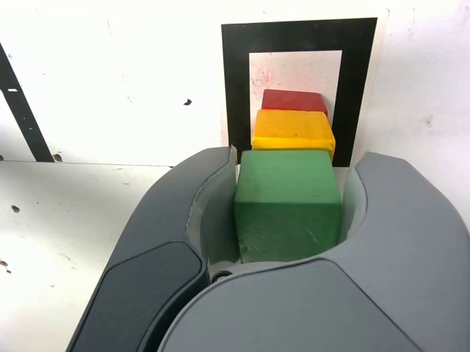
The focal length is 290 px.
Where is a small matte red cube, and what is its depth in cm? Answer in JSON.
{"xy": [275, 99], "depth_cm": 19.1}
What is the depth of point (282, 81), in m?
0.203
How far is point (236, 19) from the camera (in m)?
0.186
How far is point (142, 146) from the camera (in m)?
0.248
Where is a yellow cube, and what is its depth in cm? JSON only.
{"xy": [280, 128], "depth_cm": 14.6}
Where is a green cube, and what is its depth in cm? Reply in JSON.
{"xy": [288, 198], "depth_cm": 10.8}
